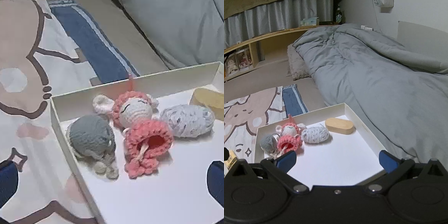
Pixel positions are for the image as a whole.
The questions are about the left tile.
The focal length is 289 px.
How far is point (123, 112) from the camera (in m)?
0.38
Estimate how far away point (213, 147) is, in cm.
40.0
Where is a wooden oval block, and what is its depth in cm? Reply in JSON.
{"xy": [217, 104], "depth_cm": 43.7}
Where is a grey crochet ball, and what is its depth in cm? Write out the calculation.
Position in the image: (91, 137)
Edges: (82, 116), (109, 179)
Apparent size = √((109 - 82)² + (179 - 116)²) = 69 px
True size ≈ 8.3 cm
Depth = focal length × true size / apparent size = 289 × 8.3 / 69 = 34.8 cm
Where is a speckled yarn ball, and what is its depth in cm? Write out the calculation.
Position in the image: (187, 120)
Edges: (186, 104), (186, 139)
Apparent size = 139 - 104 = 35 px
True size ≈ 4.8 cm
Depth = focal length × true size / apparent size = 289 × 4.8 / 35 = 39.6 cm
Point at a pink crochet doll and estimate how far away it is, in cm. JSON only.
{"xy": [137, 127], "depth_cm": 33.7}
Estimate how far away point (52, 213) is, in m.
0.29
